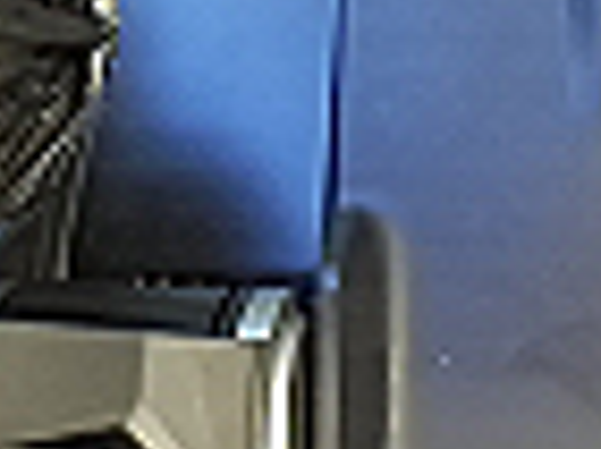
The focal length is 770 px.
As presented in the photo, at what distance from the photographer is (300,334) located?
36.8 cm

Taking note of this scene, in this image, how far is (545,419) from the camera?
0.380 meters

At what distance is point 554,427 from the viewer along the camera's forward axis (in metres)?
0.379

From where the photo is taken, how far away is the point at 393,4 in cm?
44.8

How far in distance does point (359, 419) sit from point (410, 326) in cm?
5.3

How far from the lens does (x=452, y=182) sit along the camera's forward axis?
16.26 inches

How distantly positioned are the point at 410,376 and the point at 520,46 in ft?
0.612

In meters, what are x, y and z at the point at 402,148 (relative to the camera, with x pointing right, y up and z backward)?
(0.055, 0.042, -0.423)

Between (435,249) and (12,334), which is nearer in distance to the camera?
(12,334)

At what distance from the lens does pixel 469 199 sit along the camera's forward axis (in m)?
0.409

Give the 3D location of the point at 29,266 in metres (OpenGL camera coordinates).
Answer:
(-0.179, -0.028, -0.497)

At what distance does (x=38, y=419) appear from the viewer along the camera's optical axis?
21.3 centimetres

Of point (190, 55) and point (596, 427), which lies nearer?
point (596, 427)

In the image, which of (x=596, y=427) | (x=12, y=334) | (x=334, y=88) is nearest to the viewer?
(x=12, y=334)

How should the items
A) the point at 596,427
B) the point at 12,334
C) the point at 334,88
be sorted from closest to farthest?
1. the point at 12,334
2. the point at 596,427
3. the point at 334,88

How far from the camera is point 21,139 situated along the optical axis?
1.001 ft

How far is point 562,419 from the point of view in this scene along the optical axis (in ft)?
1.244

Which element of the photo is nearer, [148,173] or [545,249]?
[545,249]

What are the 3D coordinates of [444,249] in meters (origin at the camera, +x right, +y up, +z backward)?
(0.074, -0.013, -0.405)

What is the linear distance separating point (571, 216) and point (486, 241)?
43 millimetres

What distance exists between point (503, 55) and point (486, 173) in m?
0.068

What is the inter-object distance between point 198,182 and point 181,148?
0.094ft

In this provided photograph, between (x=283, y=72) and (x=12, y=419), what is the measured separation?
0.330 m
